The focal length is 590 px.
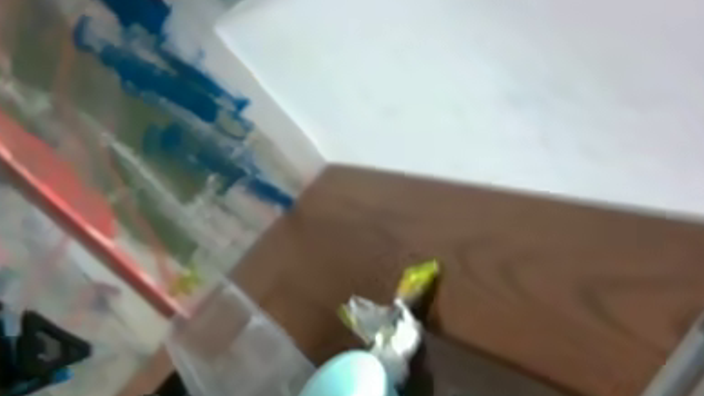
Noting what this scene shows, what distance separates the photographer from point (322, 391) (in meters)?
0.64

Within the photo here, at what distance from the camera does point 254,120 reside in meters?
1.18

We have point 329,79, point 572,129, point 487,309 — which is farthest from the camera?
point 329,79

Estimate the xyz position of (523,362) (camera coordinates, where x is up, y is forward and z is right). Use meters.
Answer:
(-0.157, 0.567, 0.163)

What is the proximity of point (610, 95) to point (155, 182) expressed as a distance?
83.6 cm

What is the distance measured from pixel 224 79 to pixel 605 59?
804 millimetres

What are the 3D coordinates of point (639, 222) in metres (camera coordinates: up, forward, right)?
(-0.025, 0.606, 0.286)

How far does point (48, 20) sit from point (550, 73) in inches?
33.46

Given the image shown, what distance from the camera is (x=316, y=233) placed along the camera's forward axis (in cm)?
105.3

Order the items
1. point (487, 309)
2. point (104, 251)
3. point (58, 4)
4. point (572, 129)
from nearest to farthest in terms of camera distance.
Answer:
point (572, 129)
point (487, 309)
point (58, 4)
point (104, 251)

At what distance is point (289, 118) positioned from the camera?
1209 mm

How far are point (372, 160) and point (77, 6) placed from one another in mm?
584

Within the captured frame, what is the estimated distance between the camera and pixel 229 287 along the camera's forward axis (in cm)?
110.5

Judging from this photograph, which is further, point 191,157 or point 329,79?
point 191,157

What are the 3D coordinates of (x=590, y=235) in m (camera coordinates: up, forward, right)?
(-0.040, 0.636, 0.250)

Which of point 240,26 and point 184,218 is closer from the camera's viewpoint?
point 240,26

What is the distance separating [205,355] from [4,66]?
59.3 cm

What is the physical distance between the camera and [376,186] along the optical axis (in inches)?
40.84

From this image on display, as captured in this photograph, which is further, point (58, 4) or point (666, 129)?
point (58, 4)

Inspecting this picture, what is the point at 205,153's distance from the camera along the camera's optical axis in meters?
1.14

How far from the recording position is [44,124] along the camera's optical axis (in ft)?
3.28

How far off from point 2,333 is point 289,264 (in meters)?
0.54

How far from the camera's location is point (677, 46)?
42.4 centimetres
